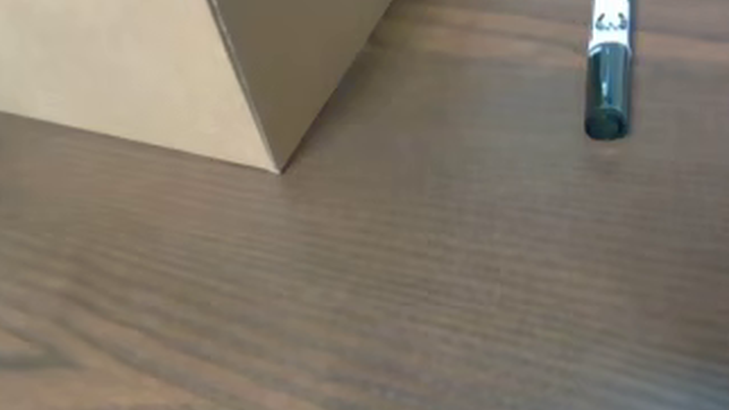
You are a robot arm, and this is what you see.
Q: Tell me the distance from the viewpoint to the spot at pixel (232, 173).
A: approximately 304 mm
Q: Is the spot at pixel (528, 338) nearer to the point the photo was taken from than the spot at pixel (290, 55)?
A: yes
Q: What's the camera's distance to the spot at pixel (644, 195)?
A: approximately 262 mm
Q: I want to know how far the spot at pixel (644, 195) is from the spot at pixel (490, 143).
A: approximately 58 mm
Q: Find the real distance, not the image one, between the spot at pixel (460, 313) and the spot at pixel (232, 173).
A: approximately 117 mm
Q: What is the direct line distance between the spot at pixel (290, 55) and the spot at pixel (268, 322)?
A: approximately 104 mm
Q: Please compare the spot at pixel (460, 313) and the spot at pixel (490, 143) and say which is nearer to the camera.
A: the spot at pixel (460, 313)
